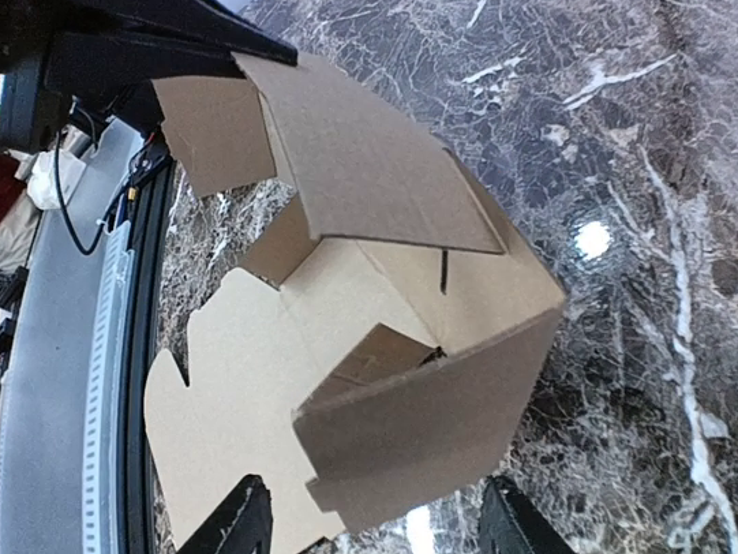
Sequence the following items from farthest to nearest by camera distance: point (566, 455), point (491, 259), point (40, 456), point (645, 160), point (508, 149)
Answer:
point (40, 456)
point (508, 149)
point (645, 160)
point (566, 455)
point (491, 259)

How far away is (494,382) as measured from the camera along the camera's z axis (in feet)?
0.348

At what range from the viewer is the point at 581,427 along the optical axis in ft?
0.536

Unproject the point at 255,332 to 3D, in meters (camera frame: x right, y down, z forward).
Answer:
(-0.071, 0.035, 0.288)

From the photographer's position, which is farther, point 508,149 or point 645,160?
point 508,149

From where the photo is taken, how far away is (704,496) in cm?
12.5

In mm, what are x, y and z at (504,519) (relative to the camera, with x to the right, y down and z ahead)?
(25, 46, 78)

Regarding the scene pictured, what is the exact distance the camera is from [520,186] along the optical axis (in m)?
0.220

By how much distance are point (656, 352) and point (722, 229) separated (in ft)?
0.195

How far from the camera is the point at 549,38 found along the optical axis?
0.242 meters

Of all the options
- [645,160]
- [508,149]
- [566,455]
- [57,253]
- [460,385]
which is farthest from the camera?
[57,253]

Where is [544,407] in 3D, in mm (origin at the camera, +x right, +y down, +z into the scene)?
(71, 53, 175)

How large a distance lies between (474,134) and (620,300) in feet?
0.412

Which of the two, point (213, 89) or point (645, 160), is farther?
point (213, 89)

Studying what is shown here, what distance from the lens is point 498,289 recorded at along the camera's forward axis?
12.4 cm

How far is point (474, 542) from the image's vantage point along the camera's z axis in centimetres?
16.8

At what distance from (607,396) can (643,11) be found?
8.54 inches

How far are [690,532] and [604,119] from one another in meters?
0.189

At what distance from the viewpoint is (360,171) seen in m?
0.104

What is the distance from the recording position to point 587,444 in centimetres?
15.9

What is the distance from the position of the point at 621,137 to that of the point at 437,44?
0.519 ft

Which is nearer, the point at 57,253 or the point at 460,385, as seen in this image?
the point at 460,385

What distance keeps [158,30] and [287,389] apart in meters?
0.196
